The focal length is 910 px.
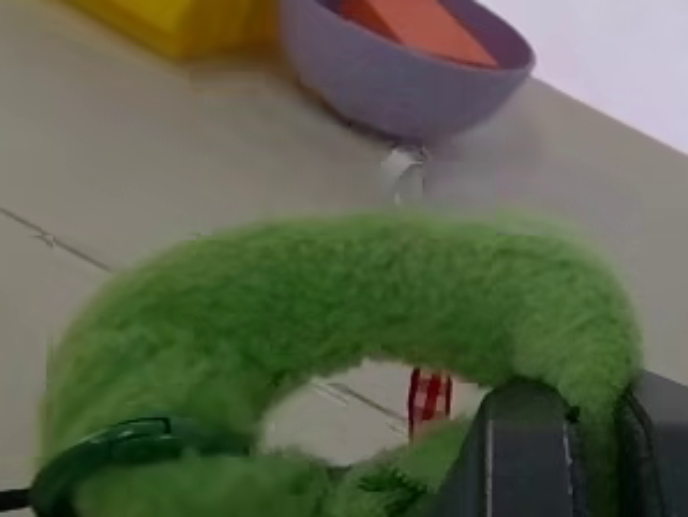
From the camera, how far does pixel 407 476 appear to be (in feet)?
0.298

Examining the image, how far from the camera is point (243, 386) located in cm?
10.1

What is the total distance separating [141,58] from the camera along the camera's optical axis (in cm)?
44.5

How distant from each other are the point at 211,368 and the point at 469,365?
0.028 meters

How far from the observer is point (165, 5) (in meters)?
0.437

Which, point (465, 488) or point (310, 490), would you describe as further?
point (310, 490)

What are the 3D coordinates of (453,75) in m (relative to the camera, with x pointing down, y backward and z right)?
(-0.085, -0.433, 0.052)

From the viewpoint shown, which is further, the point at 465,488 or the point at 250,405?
the point at 250,405

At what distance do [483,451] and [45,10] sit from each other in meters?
0.432

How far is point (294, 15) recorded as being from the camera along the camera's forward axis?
427 mm

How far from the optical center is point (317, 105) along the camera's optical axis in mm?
464

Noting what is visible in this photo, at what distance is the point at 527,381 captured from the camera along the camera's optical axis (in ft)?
0.284

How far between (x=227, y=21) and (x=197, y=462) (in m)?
0.404

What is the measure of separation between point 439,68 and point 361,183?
0.069m

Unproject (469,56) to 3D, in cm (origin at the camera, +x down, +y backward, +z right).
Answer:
(-10.6, -48.7, 6.7)

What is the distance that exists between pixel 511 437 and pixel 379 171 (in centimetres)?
35.4

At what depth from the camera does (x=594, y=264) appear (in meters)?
0.094

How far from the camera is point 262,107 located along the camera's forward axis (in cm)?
44.0

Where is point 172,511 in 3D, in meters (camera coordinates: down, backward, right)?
(0.025, -0.090, -0.017)

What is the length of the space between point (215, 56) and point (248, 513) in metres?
0.403
